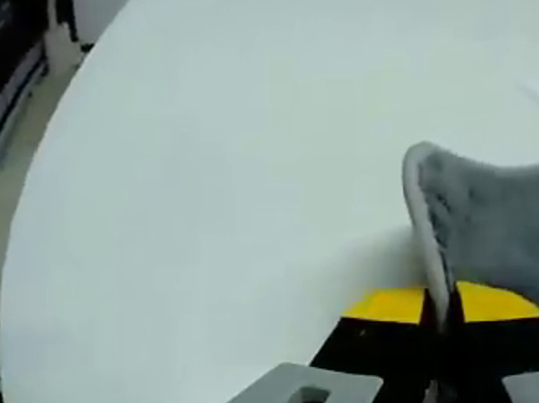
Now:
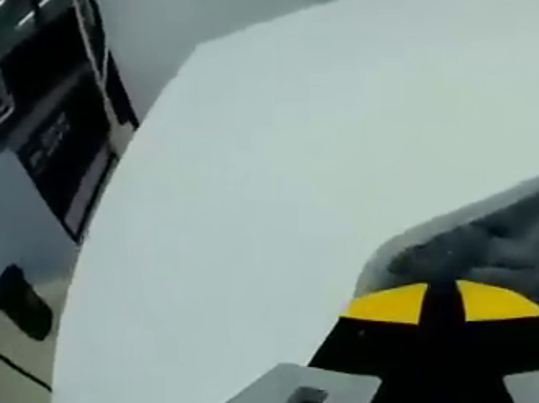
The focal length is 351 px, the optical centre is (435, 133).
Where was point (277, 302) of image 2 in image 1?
[160, 185]
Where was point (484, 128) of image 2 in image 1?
[355, 97]
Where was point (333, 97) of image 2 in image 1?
[250, 41]
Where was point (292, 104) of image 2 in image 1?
[216, 38]
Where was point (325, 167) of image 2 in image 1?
[224, 96]
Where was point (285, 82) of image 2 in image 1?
[218, 18]
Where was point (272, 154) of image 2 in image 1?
[188, 76]
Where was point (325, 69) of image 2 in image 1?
[253, 15]
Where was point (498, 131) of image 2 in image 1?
[365, 103]
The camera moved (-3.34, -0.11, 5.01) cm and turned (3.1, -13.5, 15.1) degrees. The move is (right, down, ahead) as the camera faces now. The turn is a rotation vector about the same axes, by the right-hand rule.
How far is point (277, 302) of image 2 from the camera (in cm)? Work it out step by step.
Same point in image 1: (160, 185)
Lens distortion: too large to triangulate
Depth by eye ≈ 13.0 cm
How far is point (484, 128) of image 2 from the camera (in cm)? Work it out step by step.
Same point in image 1: (355, 97)
Lens distortion: small
With the camera's turn undone = (355, 97) rotated by (-3.1, 13.5, -15.1) degrees = (434, 127)
Disparity in x = 434 − 484 = -50 px
Pixels from centre = 434 − 435 = -1 px
Depth = (focal length × move right − pixels from centre × move ahead) ÷ disparity = (351 × (-3.34) − (-1) × 5.01) ÷ (-50) = (-1172.34 − (-5.01)) ÷ (-50) = -1167.33 ÷ (-50) = 23.3 cm
